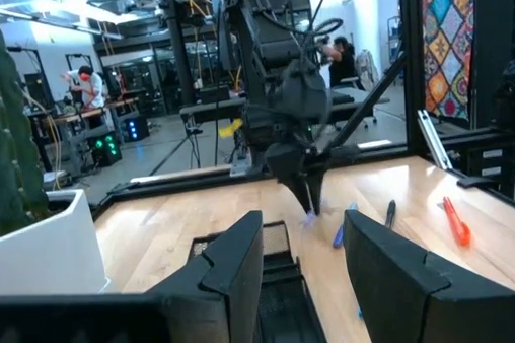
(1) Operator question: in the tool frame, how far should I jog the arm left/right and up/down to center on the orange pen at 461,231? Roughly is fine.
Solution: 24 centimetres right, 17 centimetres down
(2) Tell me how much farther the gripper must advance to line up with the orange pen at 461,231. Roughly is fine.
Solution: 27 centimetres
